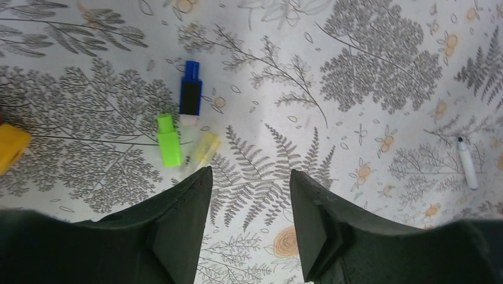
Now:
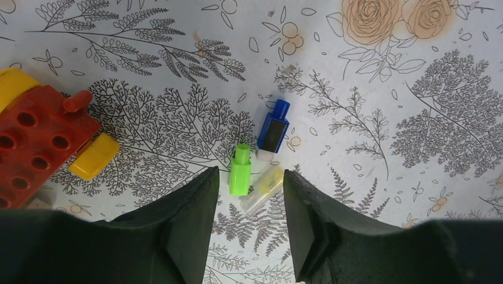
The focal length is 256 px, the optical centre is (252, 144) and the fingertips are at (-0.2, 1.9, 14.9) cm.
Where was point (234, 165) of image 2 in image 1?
[158, 135]
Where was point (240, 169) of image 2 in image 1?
[165, 138]
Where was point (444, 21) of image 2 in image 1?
out of view
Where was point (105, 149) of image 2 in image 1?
[7, 138]
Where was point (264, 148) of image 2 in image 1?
[185, 113]
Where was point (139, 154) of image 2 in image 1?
[59, 143]
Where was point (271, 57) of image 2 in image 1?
[168, 18]
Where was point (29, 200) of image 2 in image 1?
out of view
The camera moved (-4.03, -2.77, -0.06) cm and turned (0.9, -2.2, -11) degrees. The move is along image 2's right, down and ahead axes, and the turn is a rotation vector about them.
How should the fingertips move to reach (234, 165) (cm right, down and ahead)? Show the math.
Match in image 1: (158, 135)
Lens distortion: small
With the camera's turn undone = (158, 135) rotated by (-0.9, 2.2, 11) degrees = (172, 123)
Shift in x = 172 - 234 = -62 px
Pixels from centre = 172 - 252 = -80 px
Depth = (focal length * move right - pixels from centre * move ahead) / shift = (256 * (-4.03) - (-80) * (-0.06)) / (-62) = (-1031.68 - 4.8) / (-62) = -1036.48 / (-62) = 16.7 cm
Right of the camera = (x - centre x) * depth / focal length = (234 - 252) * 16.7 / 256 = -1.2 cm
Down from the camera = (y - centre y) * depth / focal length = (165 - 144) * 16.7 / 256 = 1.4 cm
From the fingertips = (right, down, depth) - fingertips = (-1.2, 1.4, 16.7) - (-0.2, 1.9, 14.9) = (-1.0, -0.5, 1.8) cm
Between the fingers? maybe
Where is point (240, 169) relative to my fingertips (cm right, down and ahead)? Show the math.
Match in image 1: (165, 138)
Lens distortion: small
With the camera's turn undone = (165, 138) rotated by (-0.9, 2.2, 11) degrees = (178, 127)
Shift in x = 178 - 240 = -62 px
Pixels from centre = 178 - 252 = -74 px
Depth = (focal length * move right - pixels from centre * move ahead) / shift = (256 * (-4.03) - (-74) * (-0.06)) / (-62) = (-1031.68 - 4.44) / (-62) = -1036.12 / (-62) = 16.7 cm
Right of the camera = (x - centre x) * depth / focal length = (240 - 252) * 16.7 / 256 = -0.8 cm
Down from the camera = (y - centre y) * depth / focal length = (169 - 144) * 16.7 / 256 = 1.6 cm
From the fingertips = (right, down, depth) - fingertips = (-0.8, 1.6, 16.7) - (-0.2, 1.9, 14.9) = (-0.6, -0.3, 1.8) cm
Between the fingers? maybe
